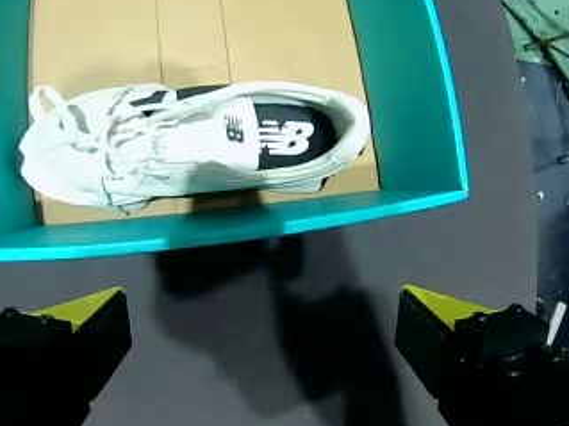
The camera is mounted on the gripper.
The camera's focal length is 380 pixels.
If you trim the photo inward from its right edge, which gets cut off first, the black insole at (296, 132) or the white sneaker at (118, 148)? Format: JSON
=> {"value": "the black insole"}
With the camera turning rightward, would whatever is at the centre of the current view leave the shot earlier or later than the white sneaker? Format: JSON
=> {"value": "later"}
